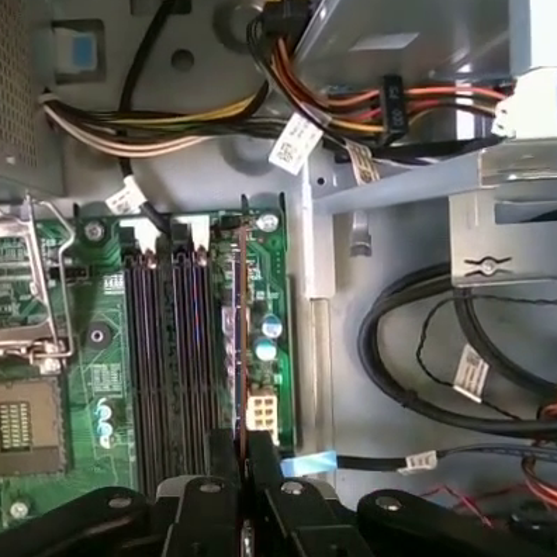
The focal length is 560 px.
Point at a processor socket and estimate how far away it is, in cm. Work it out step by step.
Position in the image: (6, 424)
Endpoints: (11, 382), (18, 473)
Size in pixels = √((18 - 11)² + (473 - 382)²) = 91 px
Real size ≈ 3.9 cm
Distance from the camera = focal length × real size / size in pixels = 560 × 3.9 / 91 = 24.0 cm
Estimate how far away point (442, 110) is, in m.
0.23
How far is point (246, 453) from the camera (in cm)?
14.8
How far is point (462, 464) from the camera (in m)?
0.25
